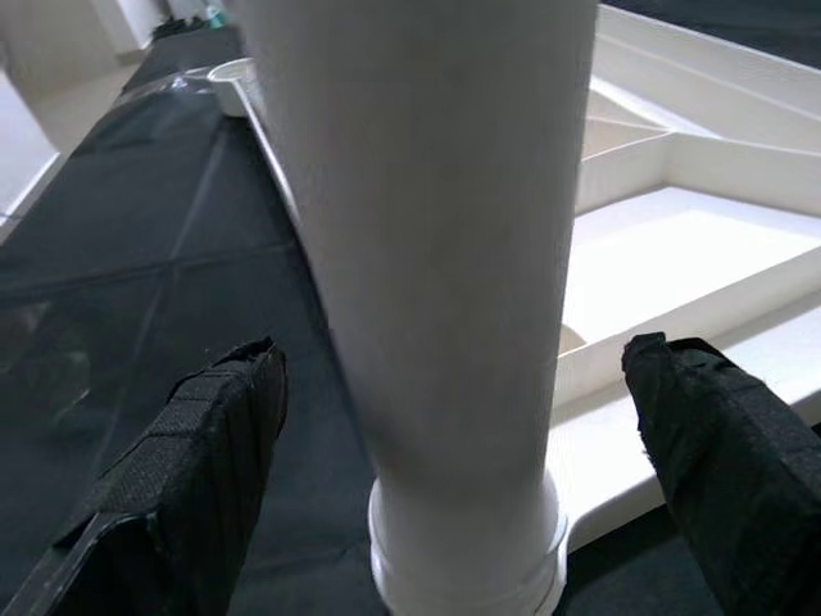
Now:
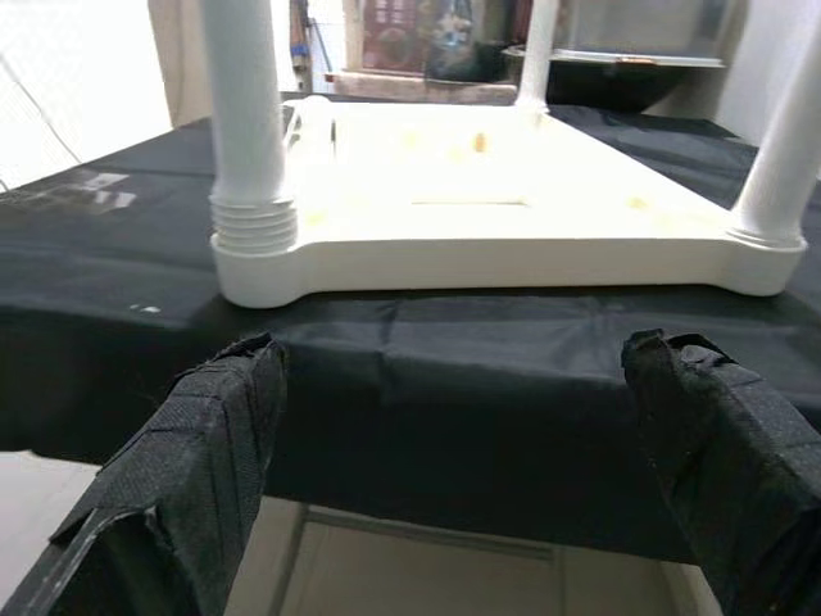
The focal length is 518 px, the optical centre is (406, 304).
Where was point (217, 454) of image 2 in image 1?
on the gripper
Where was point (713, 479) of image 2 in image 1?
on the gripper
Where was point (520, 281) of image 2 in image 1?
out of view
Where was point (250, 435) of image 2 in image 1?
on the gripper
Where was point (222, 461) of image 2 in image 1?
on the gripper
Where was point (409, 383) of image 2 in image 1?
out of view
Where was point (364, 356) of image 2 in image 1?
out of view
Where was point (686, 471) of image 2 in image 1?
on the gripper
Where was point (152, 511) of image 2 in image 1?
on the gripper
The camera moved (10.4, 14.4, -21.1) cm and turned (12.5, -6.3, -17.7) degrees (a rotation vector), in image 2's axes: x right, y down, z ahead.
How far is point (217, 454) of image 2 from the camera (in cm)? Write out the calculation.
Match in image 1: it moves with the camera, so can't triangulate
Depth ~ 7.2 cm
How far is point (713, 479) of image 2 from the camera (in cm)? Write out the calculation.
Match in image 1: it moves with the camera, so can't triangulate
Depth ~ 7.5 cm
